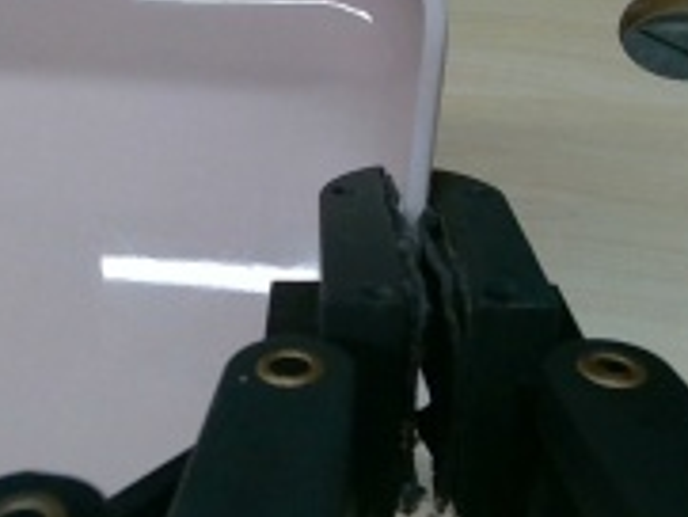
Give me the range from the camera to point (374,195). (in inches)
about 4.1 inches
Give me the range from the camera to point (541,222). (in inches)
about 11.1 inches
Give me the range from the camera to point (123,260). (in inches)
about 7.0 inches
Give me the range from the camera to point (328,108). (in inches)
about 6.7 inches
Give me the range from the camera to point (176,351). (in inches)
about 6.8 inches
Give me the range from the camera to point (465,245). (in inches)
about 3.6 inches
